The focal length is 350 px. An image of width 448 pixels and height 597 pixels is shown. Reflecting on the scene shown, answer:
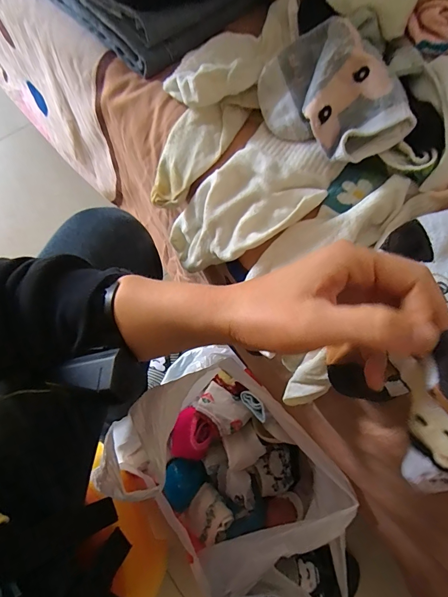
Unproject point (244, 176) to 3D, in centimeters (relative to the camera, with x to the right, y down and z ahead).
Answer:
(1.8, -10.9, 31.1)

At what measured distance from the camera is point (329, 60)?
258 millimetres

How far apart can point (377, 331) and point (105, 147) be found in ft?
1.451

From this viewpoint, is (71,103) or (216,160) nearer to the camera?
(216,160)

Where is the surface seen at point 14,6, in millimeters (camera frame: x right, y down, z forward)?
(-258, -359, 431)

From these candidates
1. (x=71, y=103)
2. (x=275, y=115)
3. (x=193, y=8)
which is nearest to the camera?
(x=275, y=115)

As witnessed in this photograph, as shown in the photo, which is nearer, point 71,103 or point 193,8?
point 193,8

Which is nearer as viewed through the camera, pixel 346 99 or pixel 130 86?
pixel 346 99

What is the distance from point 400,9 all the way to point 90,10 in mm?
307

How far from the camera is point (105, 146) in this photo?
468mm

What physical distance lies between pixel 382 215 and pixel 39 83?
0.564 meters

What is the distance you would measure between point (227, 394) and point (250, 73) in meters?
0.477

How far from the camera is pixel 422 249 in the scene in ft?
0.862

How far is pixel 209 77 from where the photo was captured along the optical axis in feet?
0.979

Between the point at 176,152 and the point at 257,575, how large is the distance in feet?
1.660

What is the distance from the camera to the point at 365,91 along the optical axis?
0.259m

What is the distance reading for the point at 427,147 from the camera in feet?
0.856

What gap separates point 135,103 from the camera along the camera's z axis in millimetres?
365

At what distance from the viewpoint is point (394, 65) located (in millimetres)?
264

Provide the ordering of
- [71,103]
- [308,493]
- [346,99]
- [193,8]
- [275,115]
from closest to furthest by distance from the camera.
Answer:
[346,99]
[275,115]
[193,8]
[71,103]
[308,493]

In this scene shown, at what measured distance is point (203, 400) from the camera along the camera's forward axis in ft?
1.998

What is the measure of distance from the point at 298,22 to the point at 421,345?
0.311 metres

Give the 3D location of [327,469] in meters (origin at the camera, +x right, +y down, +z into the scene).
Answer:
(0.122, 0.202, 0.414)
